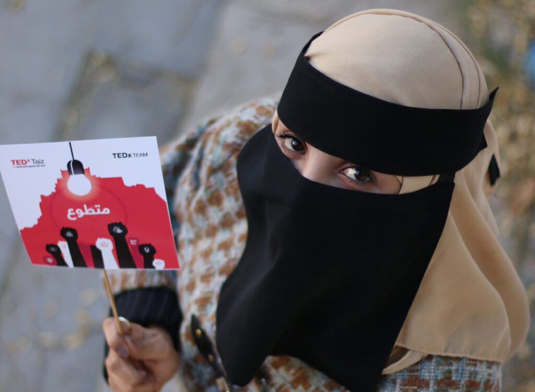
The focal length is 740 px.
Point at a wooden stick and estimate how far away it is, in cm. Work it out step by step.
Position in the image: (112, 302)
Endpoints: (103, 268), (121, 335)
Apparent span = sqrt((121 - 103)^2 + (335 - 268)^2) = 69 px
Real span: about 7.0 cm
Depth = focal length * real span / apparent span = 740 * 7.0 / 69 = 75.1 cm
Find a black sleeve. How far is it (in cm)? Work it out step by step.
Position in the image: (150, 311)
Endpoints: (109, 314), (179, 307)
Apparent span = sqrt((179 - 109)^2 + (314 - 307)^2) = 70 px
Real span: about 8.4 cm
Depth = focal length * real span / apparent span = 740 * 8.4 / 70 = 88.8 cm
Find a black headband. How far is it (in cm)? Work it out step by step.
Position in the image: (380, 126)
Endpoints: (280, 101), (479, 150)
Apparent span = sqrt((479 - 280)^2 + (150 - 101)^2) = 205 px
Real span: about 18.4 cm
Depth = focal length * real span / apparent span = 740 * 18.4 / 205 = 66.4 cm
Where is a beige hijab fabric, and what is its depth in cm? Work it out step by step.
Position in the image: (468, 240)
Endpoints: (385, 9), (487, 357)
Apparent span = sqrt((487 - 385)^2 + (357 - 9)^2) = 363 px
Real span: about 34.3 cm
Depth = focal length * real span / apparent span = 740 * 34.3 / 363 = 69.9 cm
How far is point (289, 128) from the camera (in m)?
0.697
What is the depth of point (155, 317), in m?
0.855
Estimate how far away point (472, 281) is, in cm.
70.0
